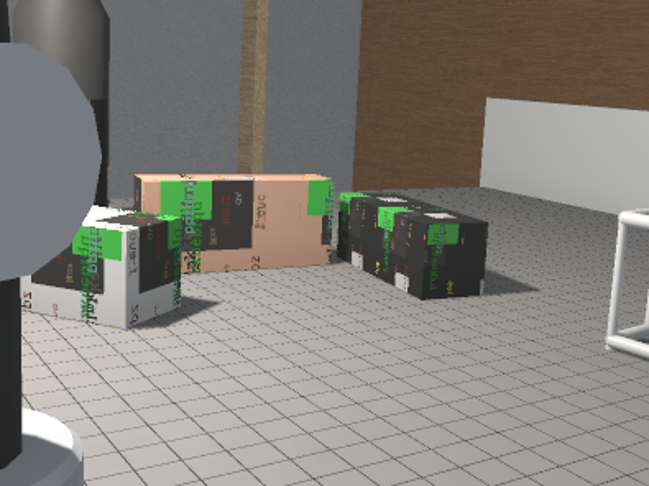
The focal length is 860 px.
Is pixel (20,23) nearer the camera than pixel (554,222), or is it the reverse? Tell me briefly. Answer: Pixel (20,23) is nearer the lens.
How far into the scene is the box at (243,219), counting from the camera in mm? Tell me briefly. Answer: About 830mm.
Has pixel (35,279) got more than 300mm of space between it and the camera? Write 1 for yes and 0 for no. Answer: 1
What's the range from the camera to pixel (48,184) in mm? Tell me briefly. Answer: It's 324mm away.
